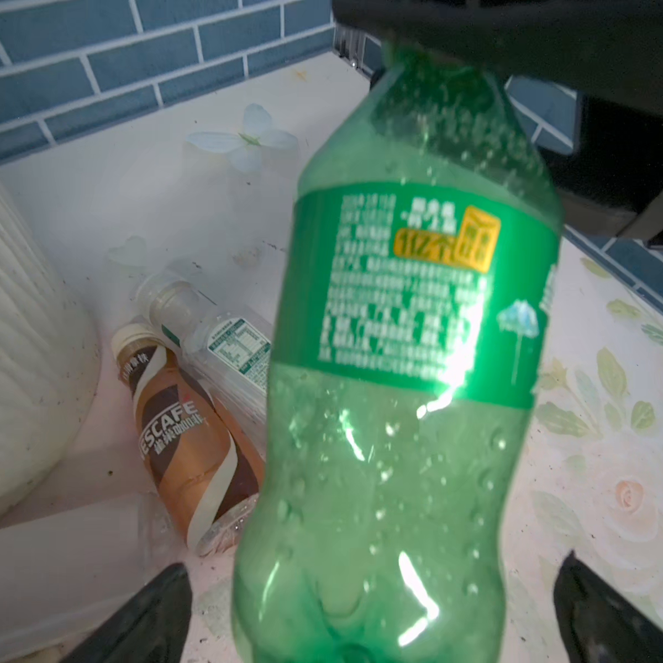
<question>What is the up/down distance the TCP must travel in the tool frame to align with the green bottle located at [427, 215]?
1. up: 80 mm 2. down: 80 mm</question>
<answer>1. up: 80 mm</answer>
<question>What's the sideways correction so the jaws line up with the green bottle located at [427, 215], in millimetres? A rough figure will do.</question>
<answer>Right: 11 mm</answer>
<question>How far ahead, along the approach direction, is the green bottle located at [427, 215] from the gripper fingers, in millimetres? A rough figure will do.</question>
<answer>7 mm</answer>
